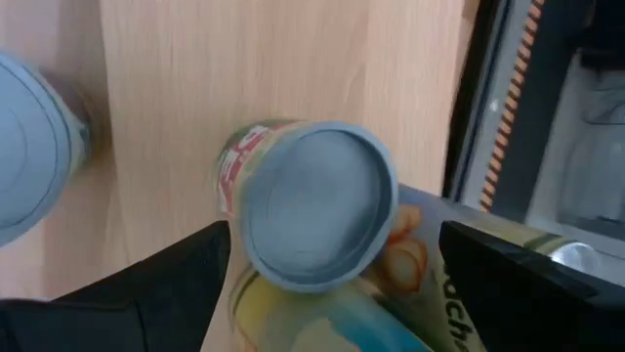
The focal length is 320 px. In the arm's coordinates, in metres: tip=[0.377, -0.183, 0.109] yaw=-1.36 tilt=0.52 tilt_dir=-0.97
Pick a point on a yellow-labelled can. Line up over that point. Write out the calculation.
Yellow-labelled can: at (429, 284)
Spot straight below the gripper: (269, 193)
Gap right in the image: about 0.049 m
Gap up in the image: about -0.032 m
Image right, in the arm's axes = (cos(yaw), sin(yaw)) = (cos(-1.36), sin(-1.36)) = (0.209, -0.978)
Image up, in the arm's axes = (-sin(yaw), cos(yaw)) = (0.978, 0.209)
Move = gap right * image right + gap up * image up = 0.049 * (0.209, -0.978) + (-0.032) * (0.978, 0.209) = (-0.021, -0.055) m
Target = tip + move = (0.377, -0.183) + (-0.021, -0.055) = (0.356, -0.238) m
Distance to move = sqrt((-0.021)^2 + (-0.055)^2) = 0.059 m
Lined up already (within 0.02 m)? 0.059 >= 0.02, so no
